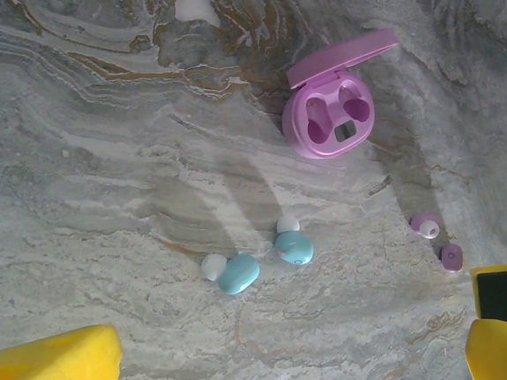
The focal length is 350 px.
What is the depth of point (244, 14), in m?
0.175
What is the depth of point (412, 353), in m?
0.251
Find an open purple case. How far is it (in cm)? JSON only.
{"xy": [330, 115], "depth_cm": 18.5}
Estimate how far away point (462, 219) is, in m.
0.283
